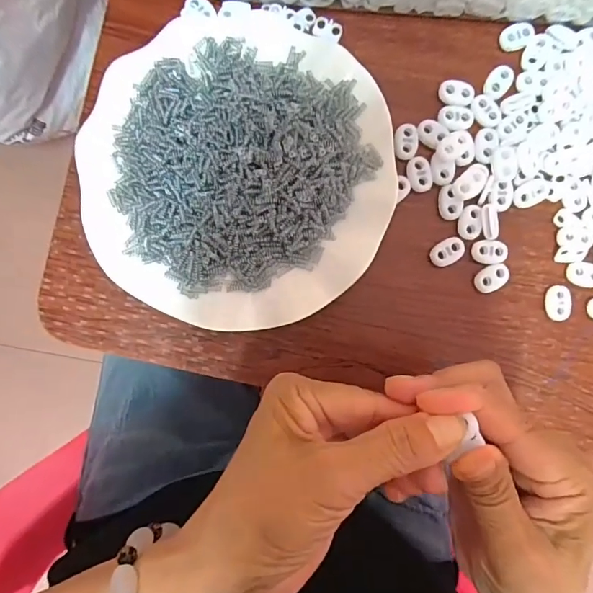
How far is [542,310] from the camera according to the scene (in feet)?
0.983

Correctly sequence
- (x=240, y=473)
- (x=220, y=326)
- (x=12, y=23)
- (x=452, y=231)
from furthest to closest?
(x=12, y=23) → (x=452, y=231) → (x=220, y=326) → (x=240, y=473)

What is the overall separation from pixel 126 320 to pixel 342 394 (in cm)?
16.3

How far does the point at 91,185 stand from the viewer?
27.1cm

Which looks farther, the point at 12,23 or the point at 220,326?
the point at 12,23

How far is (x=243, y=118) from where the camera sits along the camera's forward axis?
0.274 metres

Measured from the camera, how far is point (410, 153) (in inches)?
11.62

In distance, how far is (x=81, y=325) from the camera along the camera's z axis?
293mm

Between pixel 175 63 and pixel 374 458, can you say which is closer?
pixel 374 458

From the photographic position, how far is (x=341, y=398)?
0.658 feet

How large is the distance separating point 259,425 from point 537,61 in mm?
289

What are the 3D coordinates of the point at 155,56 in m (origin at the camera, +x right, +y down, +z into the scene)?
(-0.086, -0.146, 0.276)

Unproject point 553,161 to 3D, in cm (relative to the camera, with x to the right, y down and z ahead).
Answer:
(16.5, -8.7, 29.3)

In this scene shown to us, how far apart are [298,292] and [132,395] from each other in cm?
22.9

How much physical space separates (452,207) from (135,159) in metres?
0.201

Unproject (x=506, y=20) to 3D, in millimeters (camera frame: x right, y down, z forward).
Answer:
(136, -179, 297)

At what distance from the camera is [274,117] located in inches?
10.81

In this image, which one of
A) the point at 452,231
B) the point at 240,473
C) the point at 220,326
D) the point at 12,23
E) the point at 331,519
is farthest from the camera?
the point at 12,23

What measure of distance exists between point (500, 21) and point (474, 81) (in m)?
0.043

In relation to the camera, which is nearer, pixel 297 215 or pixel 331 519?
pixel 331 519

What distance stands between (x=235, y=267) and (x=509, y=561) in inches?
7.89

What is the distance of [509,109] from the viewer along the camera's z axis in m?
0.295

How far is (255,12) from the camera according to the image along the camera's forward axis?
11.50 inches
